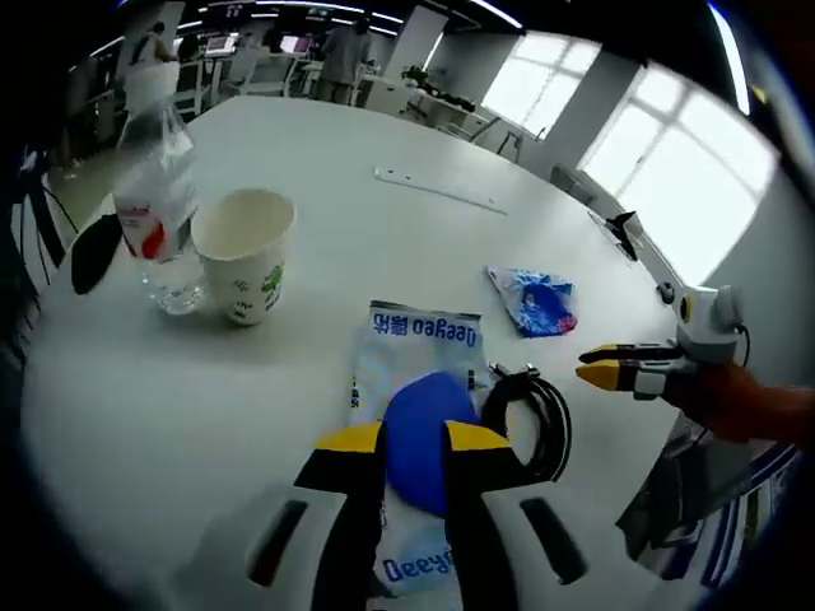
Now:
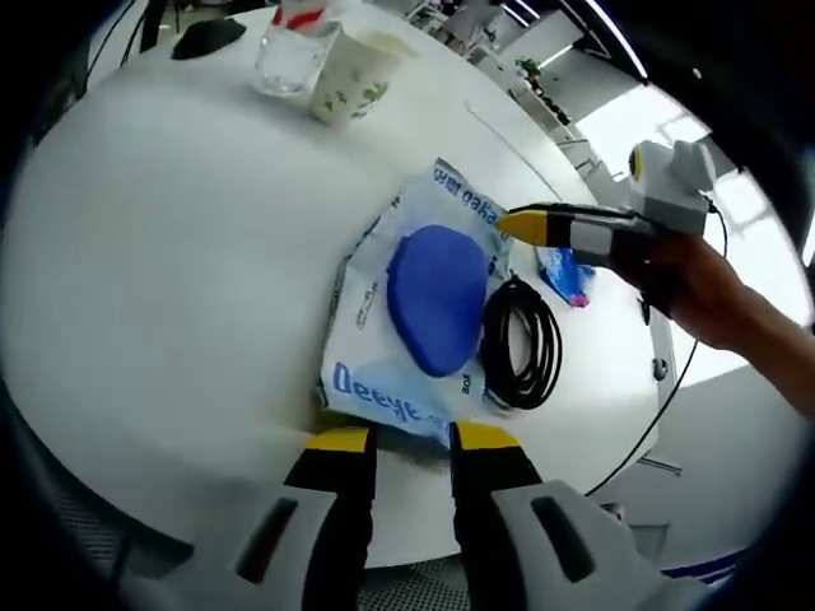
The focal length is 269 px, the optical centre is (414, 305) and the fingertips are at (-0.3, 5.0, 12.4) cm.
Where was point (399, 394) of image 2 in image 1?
[436, 549]
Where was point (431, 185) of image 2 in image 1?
[378, 342]
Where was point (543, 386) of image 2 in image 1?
[559, 452]
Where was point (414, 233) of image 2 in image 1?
[387, 411]
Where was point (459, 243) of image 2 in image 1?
[431, 387]
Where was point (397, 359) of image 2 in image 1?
[423, 526]
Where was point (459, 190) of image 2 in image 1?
[407, 325]
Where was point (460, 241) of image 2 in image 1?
[431, 384]
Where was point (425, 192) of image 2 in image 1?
[377, 353]
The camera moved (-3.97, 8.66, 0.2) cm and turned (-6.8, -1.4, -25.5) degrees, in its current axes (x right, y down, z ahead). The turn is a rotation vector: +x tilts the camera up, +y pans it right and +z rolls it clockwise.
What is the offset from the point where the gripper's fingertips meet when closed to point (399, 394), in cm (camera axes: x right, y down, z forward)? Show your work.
Match in image 1: (436, 549)
Lens distortion: too large to triangulate
Estimated depth: about 13.2 cm
Right of the camera: about -0.8 cm
Down from the camera: about 4.6 cm
Offset = (right, down, depth) - fingertips = (-0.8, 4.6, 13.2) - (-0.3, 5.0, 12.4) = (-0.5, -0.4, 0.8) cm
Between the fingers? maybe
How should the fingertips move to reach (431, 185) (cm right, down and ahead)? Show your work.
Match in image 1: (378, 342)
Lens distortion: too large to triangulate
Estimated depth: about 20.2 cm
Right of the camera: about 1.3 cm
Down from the camera: about -9.7 cm
Offset = (right, down, depth) - fingertips = (1.3, -9.7, 20.2) - (-0.3, 5.0, 12.4) = (1.6, -14.7, 7.8) cm
Between the fingers? no
